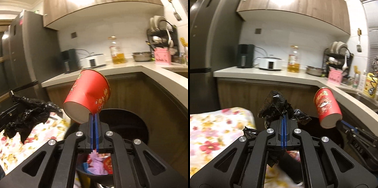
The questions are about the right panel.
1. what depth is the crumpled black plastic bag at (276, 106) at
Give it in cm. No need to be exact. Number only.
12
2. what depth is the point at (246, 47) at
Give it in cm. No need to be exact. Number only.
89
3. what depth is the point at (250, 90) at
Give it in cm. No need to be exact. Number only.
74
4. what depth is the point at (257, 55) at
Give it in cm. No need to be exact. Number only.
112
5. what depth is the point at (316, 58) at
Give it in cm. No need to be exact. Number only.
123
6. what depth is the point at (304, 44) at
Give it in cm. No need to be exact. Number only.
114
